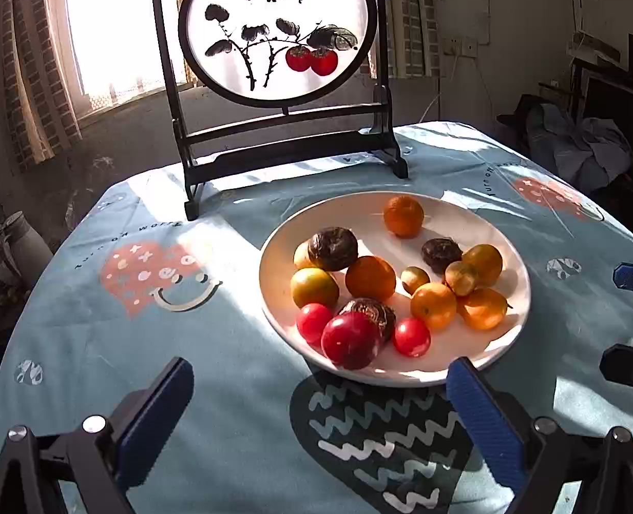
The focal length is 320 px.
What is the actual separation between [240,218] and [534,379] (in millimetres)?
383

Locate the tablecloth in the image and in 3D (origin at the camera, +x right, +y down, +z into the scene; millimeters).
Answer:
(227, 457), at (-62, 137, 179)

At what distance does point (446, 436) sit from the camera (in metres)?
0.179

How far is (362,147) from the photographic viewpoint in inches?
20.79

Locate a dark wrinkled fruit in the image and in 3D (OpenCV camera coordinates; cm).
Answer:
(333, 248), at (1.4, -0.8, 26.3)

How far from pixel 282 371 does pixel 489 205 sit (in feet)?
1.125

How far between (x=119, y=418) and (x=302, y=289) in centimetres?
19.4

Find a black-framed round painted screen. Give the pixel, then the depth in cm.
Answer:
(278, 26), 38.2 cm

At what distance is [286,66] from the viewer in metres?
0.424

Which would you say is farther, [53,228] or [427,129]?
[53,228]

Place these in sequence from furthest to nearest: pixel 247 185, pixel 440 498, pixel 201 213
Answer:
1. pixel 247 185
2. pixel 201 213
3. pixel 440 498

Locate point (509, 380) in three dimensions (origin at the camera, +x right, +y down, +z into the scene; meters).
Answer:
(0.151, 0.095, 0.200)

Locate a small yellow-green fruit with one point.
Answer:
(415,280)

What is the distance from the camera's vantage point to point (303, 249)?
0.294 m

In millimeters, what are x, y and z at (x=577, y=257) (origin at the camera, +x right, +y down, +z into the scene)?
(313, -4, 284)

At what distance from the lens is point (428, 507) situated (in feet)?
0.462

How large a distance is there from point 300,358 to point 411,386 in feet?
0.309

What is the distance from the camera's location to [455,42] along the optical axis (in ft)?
3.163

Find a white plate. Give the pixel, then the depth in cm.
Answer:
(514,298), 24.1 cm

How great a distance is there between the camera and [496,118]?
112.0cm

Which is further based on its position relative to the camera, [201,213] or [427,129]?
[427,129]

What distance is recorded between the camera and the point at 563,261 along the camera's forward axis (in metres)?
0.280
